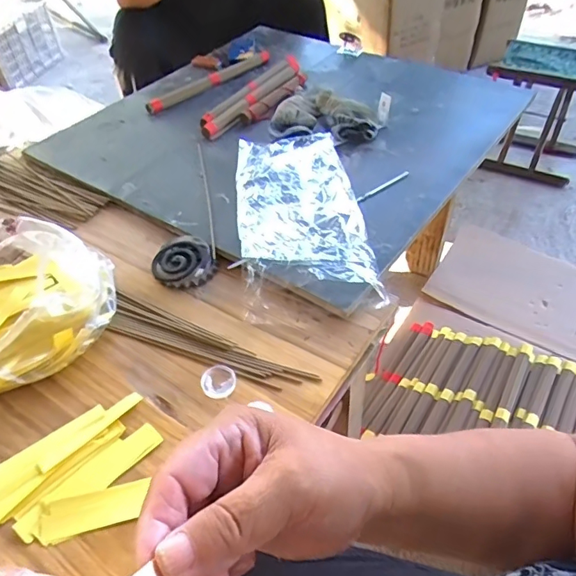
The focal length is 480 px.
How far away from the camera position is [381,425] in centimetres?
93.3

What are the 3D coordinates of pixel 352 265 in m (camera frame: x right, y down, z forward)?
(0.080, -0.027, 0.598)

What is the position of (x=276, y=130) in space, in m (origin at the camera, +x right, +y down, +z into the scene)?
(-0.021, -0.274, 0.845)

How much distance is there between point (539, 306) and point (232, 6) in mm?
1068

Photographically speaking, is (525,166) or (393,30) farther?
(393,30)

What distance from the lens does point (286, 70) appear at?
1061mm

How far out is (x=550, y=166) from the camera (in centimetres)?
148.1

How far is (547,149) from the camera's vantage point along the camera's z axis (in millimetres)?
1510

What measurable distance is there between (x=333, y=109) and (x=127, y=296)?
0.50m

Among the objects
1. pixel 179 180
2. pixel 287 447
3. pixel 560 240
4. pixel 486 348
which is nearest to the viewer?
pixel 287 447

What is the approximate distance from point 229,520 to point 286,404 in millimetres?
339

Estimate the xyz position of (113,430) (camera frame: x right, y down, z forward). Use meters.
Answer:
(-0.178, 0.145, 0.493)

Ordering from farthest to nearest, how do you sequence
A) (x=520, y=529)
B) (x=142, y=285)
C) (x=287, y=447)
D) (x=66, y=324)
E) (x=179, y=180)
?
(x=179, y=180) → (x=142, y=285) → (x=66, y=324) → (x=520, y=529) → (x=287, y=447)

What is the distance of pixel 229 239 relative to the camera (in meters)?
0.66

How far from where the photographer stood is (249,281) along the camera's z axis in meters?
0.59

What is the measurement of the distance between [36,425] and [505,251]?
1121 millimetres

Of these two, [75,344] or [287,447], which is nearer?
[287,447]

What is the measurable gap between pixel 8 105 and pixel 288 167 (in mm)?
838

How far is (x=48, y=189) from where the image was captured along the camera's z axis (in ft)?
2.60

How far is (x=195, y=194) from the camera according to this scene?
746 millimetres

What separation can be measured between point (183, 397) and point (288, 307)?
168mm

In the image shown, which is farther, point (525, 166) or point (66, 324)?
point (525, 166)

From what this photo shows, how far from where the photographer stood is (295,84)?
98.2 centimetres
